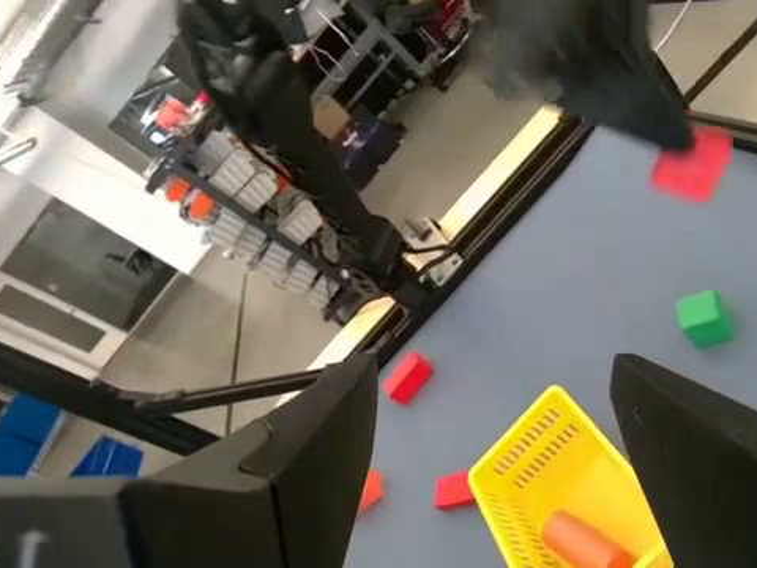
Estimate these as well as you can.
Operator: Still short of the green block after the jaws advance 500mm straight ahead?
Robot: no
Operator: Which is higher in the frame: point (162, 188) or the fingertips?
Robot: point (162, 188)
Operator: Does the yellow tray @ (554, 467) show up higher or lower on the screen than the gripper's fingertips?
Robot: lower
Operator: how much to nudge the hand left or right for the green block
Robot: right by 188mm
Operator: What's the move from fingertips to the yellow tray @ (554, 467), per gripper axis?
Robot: right by 84mm, down by 245mm, forward by 263mm
